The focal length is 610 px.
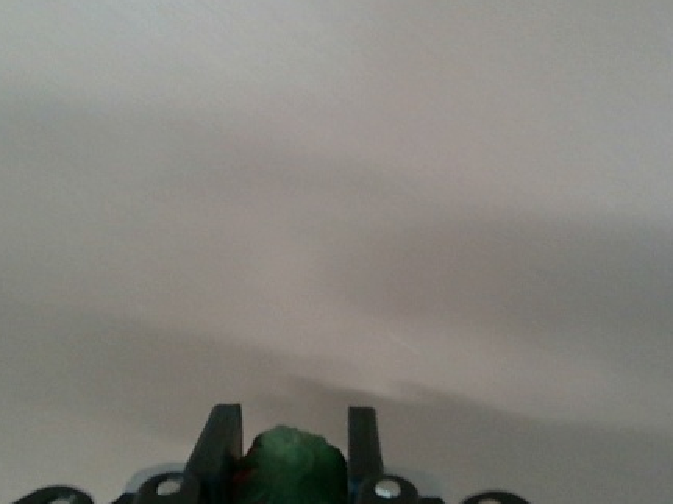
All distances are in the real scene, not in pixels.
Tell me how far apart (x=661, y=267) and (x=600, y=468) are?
0.221ft

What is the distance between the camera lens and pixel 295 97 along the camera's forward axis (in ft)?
0.588

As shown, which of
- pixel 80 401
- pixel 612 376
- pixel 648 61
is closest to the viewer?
pixel 648 61

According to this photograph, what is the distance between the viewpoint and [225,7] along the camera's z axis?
176 millimetres

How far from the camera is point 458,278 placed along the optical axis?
0.185 metres

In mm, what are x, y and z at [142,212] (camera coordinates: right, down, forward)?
(-62, -13, 194)

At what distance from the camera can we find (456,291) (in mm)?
186

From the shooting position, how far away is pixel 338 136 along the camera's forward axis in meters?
0.180

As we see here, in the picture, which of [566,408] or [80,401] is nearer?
[566,408]

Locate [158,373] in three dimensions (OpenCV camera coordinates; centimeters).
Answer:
(-6.1, 4.1, 20.7)

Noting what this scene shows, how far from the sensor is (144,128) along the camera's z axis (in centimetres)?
18.8

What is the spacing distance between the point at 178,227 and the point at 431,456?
11.1cm

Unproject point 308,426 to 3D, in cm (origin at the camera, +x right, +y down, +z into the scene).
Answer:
(-0.9, 5.8, 20.4)

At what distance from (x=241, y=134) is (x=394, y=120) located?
47 mm

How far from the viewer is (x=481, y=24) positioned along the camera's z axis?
0.167 metres

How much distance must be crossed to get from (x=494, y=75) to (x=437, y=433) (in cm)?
11.3

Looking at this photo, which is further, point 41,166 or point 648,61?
point 41,166

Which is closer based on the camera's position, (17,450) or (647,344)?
(647,344)

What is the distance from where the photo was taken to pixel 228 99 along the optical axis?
0.182 metres

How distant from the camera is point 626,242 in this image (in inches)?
6.92

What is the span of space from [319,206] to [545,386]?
9.0 cm

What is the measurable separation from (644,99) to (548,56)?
0.029 meters

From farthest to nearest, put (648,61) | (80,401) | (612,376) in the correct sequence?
(80,401), (612,376), (648,61)
